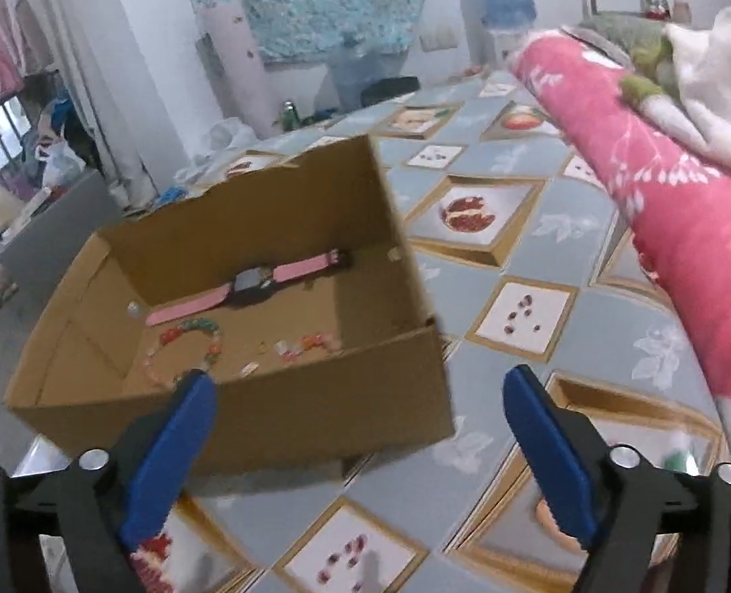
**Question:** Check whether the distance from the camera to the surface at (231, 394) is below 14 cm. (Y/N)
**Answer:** N

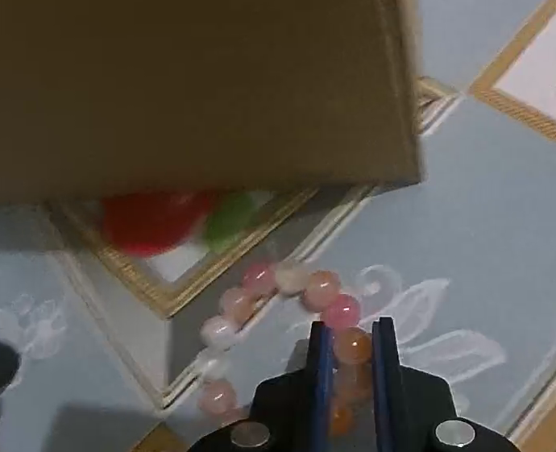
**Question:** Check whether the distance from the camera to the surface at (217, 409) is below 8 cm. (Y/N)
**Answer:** N

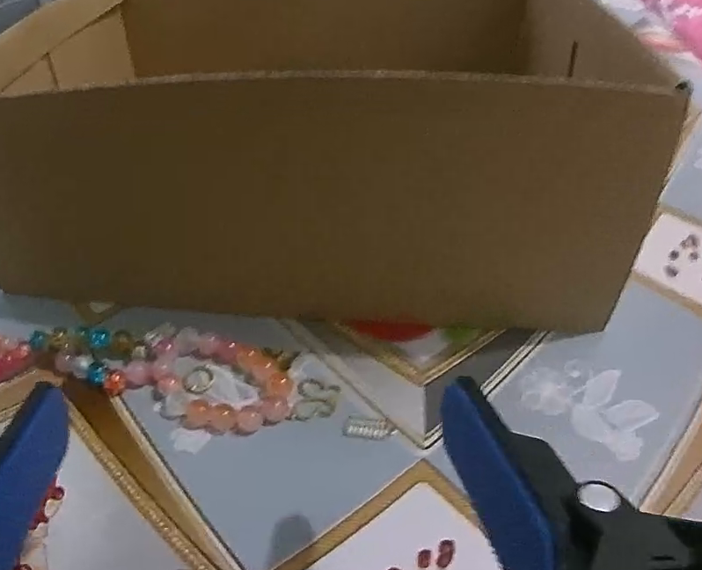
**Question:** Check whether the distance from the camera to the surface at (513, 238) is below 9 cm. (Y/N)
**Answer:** N

